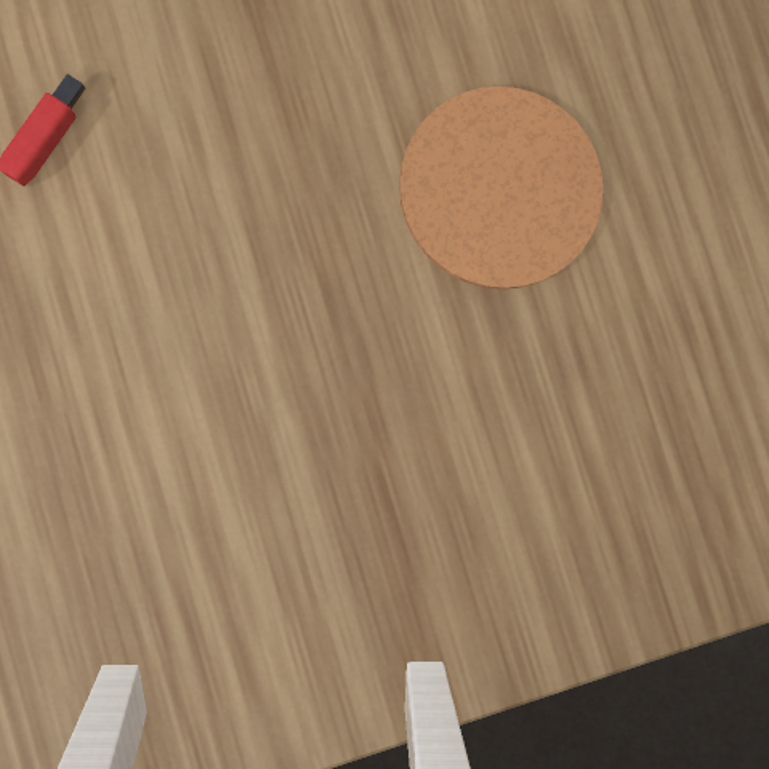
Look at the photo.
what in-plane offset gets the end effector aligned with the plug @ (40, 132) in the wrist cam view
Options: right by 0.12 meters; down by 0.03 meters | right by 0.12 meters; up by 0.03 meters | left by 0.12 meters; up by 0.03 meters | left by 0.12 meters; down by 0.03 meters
left by 0.12 meters; up by 0.03 meters
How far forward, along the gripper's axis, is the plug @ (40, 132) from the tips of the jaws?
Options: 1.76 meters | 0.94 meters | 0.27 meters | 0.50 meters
0.27 meters
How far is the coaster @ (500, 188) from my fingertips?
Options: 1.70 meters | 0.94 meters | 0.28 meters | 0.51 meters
0.28 meters
